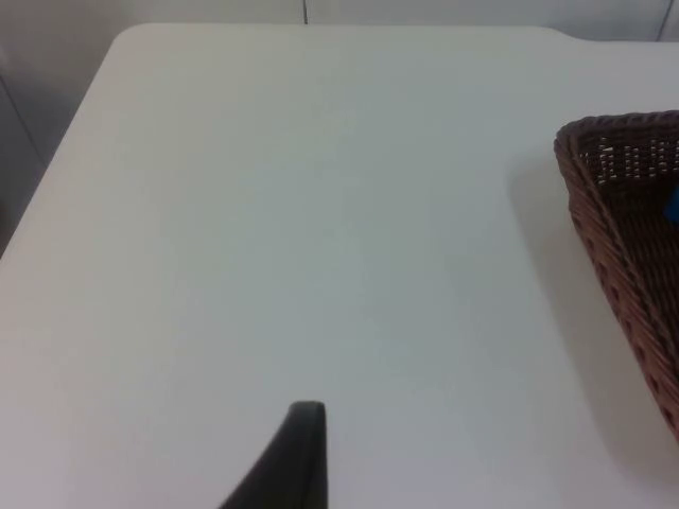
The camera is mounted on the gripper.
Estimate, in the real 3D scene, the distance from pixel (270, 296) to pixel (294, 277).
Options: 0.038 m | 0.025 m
0.025 m
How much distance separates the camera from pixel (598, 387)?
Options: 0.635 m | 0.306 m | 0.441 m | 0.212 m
0.441 m
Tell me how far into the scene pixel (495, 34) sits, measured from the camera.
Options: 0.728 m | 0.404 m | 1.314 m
0.728 m
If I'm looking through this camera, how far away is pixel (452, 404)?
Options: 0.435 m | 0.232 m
0.435 m
